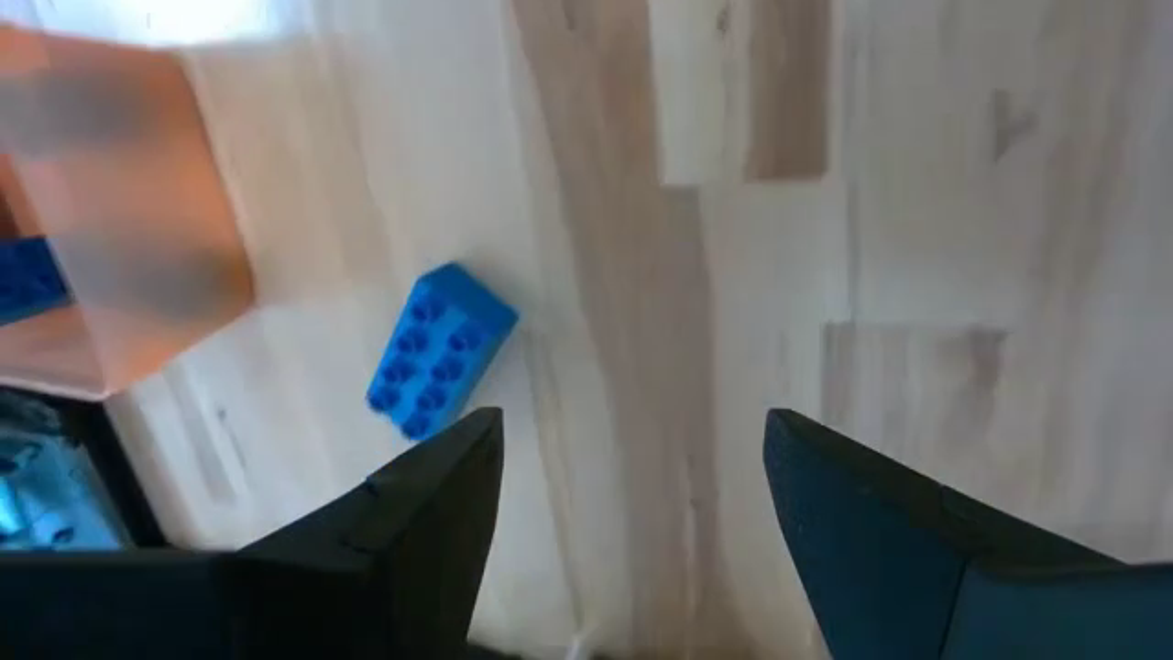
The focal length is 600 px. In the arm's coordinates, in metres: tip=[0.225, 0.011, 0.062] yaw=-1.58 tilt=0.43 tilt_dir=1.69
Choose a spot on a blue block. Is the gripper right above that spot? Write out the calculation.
Blue block: pixel (440, 352)
Going straight down, the gripper lands at: (742, 295)
Gap right in the image: about -0.098 m
Gap up in the image: about -0.027 m
Image right, in the arm's axes = (cos(yaw), sin(yaw)) = (cos(-1.58), sin(-1.58)) = (-0.009, -1.000)
Image up, in the arm's axes = (-sin(yaw), cos(yaw)) = (1.000, -0.009)
Move = gap right * image right + gap up * image up = -0.098 * (-0.009, -1.000) + (-0.027) * (1.000, -0.009) = (-0.026, 0.098) m
Target = tip + move = (0.225, 0.011) + (-0.026, 0.098) = (0.199, 0.109) m
Length of the move = sqrt((-0.026)^2 + 0.098^2) = 0.101 m
Lined up (within 0.02 m)? 0.101 >= 0.02, so no
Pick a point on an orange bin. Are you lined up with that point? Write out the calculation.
Orange bin: pixel (127, 219)
Going straight down, the gripper lands at: (742, 295)
Gap right in the image: about -0.206 m
Gap up in the image: about 0.017 m
Image right, in the arm's axes = (cos(yaw), sin(yaw)) = (cos(-1.58), sin(-1.58)) = (-0.009, -1.000)
Image up, in the arm's axes = (-sin(yaw), cos(yaw)) = (1.000, -0.009)
Move = gap right * image right + gap up * image up = -0.206 * (-0.009, -1.000) + 0.017 * (1.000, -0.009) = (0.019, 0.206) m
Target = tip + move = (0.225, 0.011) + (0.019, 0.206) = (0.244, 0.217) m
Length of the move = sqrt(0.019^2 + 0.206^2) = 0.207 m
Lined up (within 0.02 m)? 0.207 >= 0.02, so no
